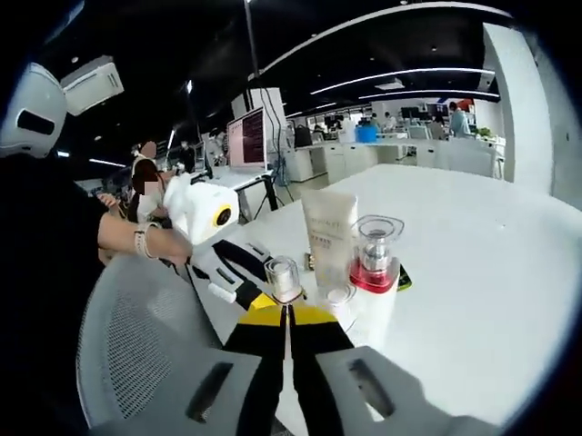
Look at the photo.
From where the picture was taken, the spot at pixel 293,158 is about 3.7 m away.
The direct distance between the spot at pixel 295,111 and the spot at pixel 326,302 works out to 5.7 m.
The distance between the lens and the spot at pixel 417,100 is 3.4 m.
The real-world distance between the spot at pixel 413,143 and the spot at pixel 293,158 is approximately 2.3 m.
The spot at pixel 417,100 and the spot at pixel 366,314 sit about 5.5 m from each other.
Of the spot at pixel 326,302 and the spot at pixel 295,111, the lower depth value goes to the spot at pixel 326,302.
